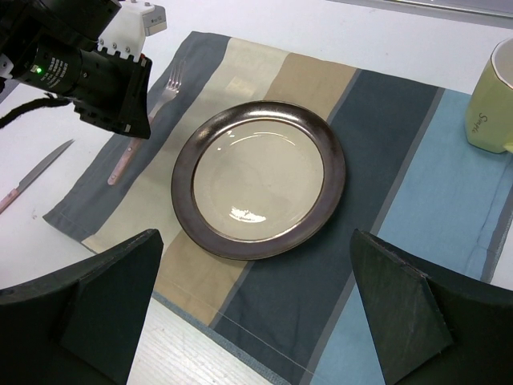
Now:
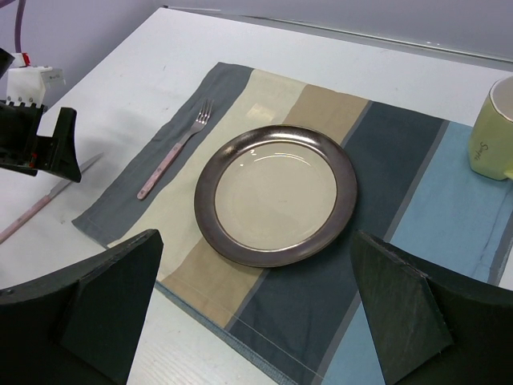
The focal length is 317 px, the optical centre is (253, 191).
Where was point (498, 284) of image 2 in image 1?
[496, 266]
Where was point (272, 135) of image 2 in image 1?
[252, 112]
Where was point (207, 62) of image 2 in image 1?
[180, 31]
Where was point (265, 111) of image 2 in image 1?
[245, 86]
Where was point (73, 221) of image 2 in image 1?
[44, 216]
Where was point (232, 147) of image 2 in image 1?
[209, 129]
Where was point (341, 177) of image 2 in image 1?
[328, 157]
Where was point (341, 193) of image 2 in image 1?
[328, 175]
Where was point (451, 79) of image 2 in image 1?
[447, 40]
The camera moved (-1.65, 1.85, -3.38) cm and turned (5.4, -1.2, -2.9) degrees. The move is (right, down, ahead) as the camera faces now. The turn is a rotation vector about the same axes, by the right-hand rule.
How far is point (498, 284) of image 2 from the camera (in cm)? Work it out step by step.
Match in image 1: (496, 266)
Lens distortion: small
Corrected for the turn = (496, 266) rotated by (-5.4, 1.2, 2.9) degrees = (509, 313)
Shift in y = 313 − 284 = 29 px
Pixels from centre = 313 − 191 = 122 px
Depth = (focal length × move down − pixels from centre × move ahead) ÷ shift = (317 × 1.85 − 122 × (-3.38)) ÷ 29 = (586.45 − (-412.36)) ÷ 29 = 998.81 ÷ 29 = 34.4 cm
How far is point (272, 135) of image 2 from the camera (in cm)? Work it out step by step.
Match in image 1: (252, 112)
Lens distortion: small
Corrected for the turn = (252, 112) rotated by (-5.4, 1.2, 2.9) degrees = (262, 143)
Shift in x = 262 − 272 = -10 px
Pixels from centre = 262 − 253 = 9 px
Depth = (focal length × move right − pixels from centre × move ahead) ÷ shift = (317 × (-1.65) − 9 × (-3.38)) ÷ (-10) = (-523.05 − (-30.42)) ÷ (-10) = -492.63 ÷ (-10) = 49.3 cm
